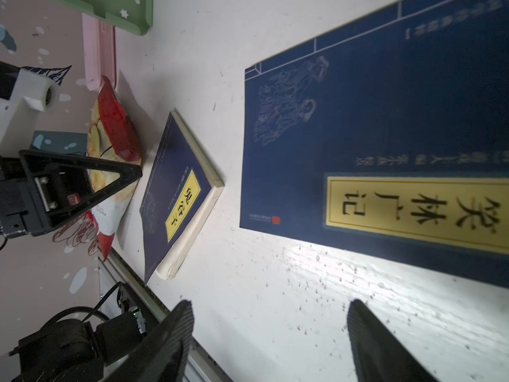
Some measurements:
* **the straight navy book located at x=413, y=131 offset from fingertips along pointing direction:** 2 inches.
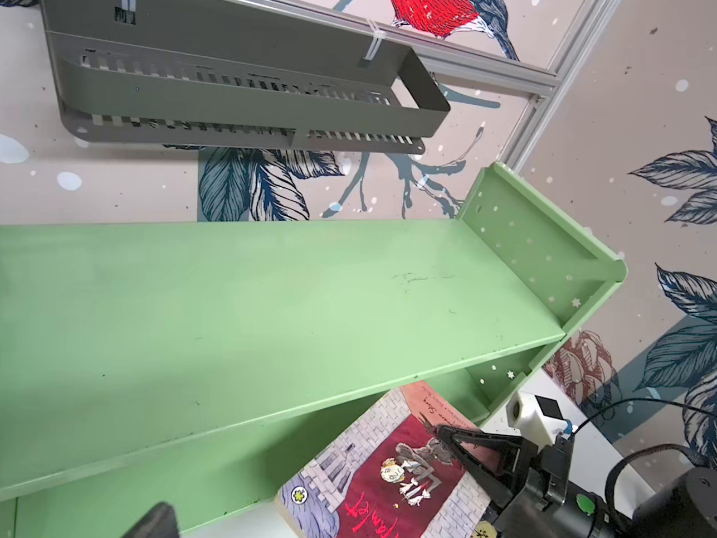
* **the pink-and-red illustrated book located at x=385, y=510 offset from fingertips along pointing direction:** 6 inches.
